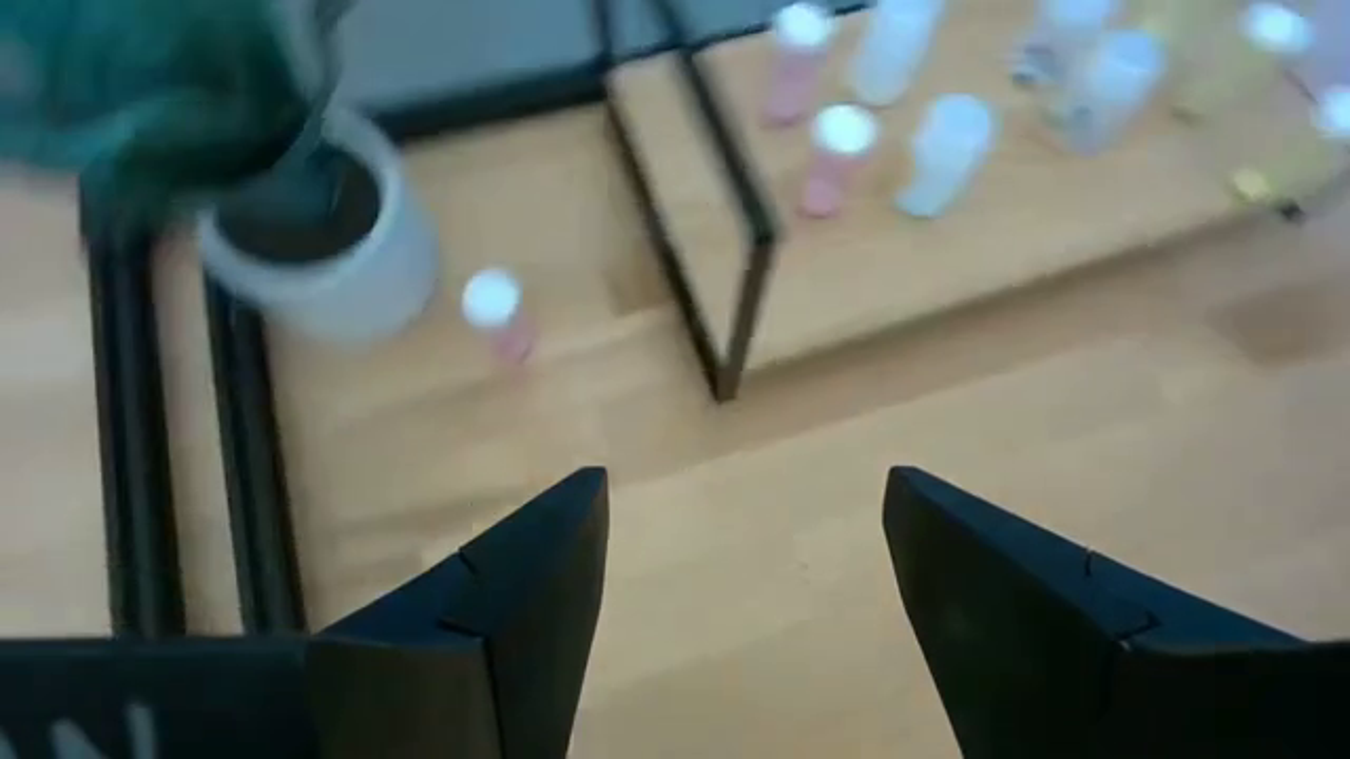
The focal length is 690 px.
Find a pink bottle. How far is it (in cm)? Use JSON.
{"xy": [846, 125], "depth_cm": 31.7}
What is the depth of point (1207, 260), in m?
0.428
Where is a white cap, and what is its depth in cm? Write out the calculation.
Position in the image: (490, 304)
Edges: (491, 268), (491, 327)
Span in the image = 327 − 268 = 59 px
Physical span ≈ 3.0 cm
Depth = focal length × physical span ÷ span in the image = 690 × 3.0 ÷ 59 = 35.1 cm
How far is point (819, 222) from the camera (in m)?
0.372
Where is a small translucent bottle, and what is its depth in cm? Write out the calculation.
Position in the image: (958, 129)
Edges: (917, 215), (975, 98)
Span in the image = √((975 − 917)² + (215 − 98)²) = 131 px
Physical span ≈ 6.4 cm
Depth = focal length × physical span ÷ span in the image = 690 × 6.4 ÷ 131 = 33.7 cm
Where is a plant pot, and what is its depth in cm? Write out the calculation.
Position in the image: (344, 283)
Edges: (257, 306), (407, 186)
Span in the image = √((407 − 257)² + (306 − 186)²) = 192 px
Physical span ≈ 9.4 cm
Depth = focal length × physical span ÷ span in the image = 690 × 9.4 ÷ 192 = 33.8 cm
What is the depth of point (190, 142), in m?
0.231
